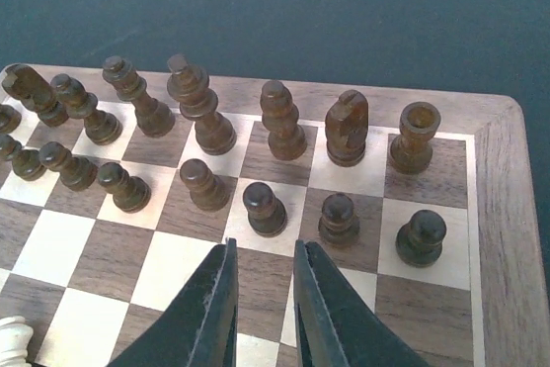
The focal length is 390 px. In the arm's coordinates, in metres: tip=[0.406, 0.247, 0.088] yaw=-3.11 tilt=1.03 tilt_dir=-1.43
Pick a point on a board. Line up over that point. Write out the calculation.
Board: at (47, 253)
Going straight down, the gripper lands at: (290, 301)
Gap right in the picture ≈ -0.107 m
Gap up in the picture ≈ 0.021 m
Picture right, in the arm's axes = (cos(yaw), sin(yaw)) = (cos(-3.11), sin(-3.11)) = (-1.000, -0.032)
Picture up, in the arm's axes = (-sin(yaw), cos(yaw)) = (0.032, -1.000)
Move = gap right · picture right + gap up · picture up = -0.107 · (-1.000, -0.032) + 0.021 · (0.032, -1.000) = (0.108, -0.018) m
Target = tip + move = (0.406, 0.247) + (0.108, -0.018) = (0.514, 0.229) m
Distance to move = √(0.108² + (-0.018)²) = 0.109 m
Already lined up (within 0.02 m)? 0.109 ≥ 0.02, so no
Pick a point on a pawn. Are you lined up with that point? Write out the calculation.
Pawn: at (421, 235)
Going straight down, the gripper lands at: (290, 301)
Gap right in the picture ≈ 0.044 m
Gap up in the picture ≈ 0.015 m
Picture right, in the arm's axes = (cos(yaw), sin(yaw)) = (cos(-3.11), sin(-3.11)) = (-1.000, -0.032)
Picture up, in the arm's axes = (-sin(yaw), cos(yaw)) = (0.032, -1.000)
Move = gap right · picture right + gap up · picture up = 0.044 · (-1.000, -0.032) + 0.015 · (0.032, -1.000) = (-0.044, -0.016) m
Target = tip + move = (0.406, 0.247) + (-0.044, -0.016) = (0.362, 0.231) m
Distance to move = √((-0.044)² + (-0.016)²) = 0.047 m
Lined up (within 0.02 m)? 0.047 ≥ 0.02, so no
